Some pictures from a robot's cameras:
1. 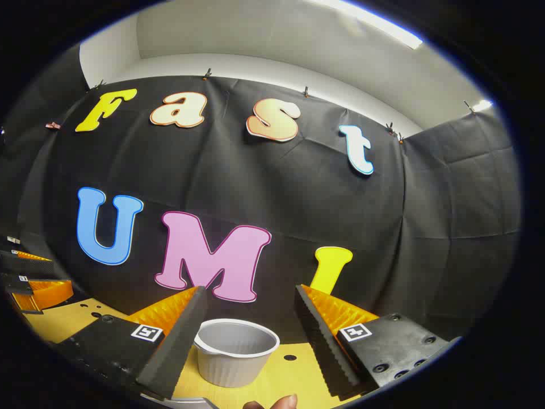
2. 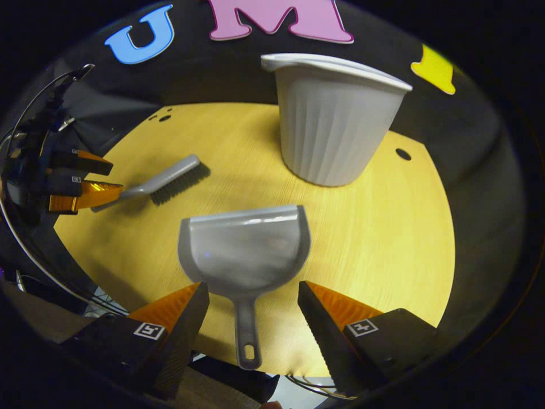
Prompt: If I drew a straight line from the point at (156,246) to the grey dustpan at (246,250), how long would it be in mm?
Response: 168

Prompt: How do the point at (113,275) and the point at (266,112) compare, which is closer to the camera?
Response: point at (113,275)

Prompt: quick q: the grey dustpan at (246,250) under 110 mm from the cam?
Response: No.

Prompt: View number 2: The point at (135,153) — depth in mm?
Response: 448

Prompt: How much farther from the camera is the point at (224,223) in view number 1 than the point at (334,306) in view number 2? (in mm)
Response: 446

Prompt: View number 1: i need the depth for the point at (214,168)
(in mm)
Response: 558

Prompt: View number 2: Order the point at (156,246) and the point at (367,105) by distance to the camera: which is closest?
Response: point at (367,105)

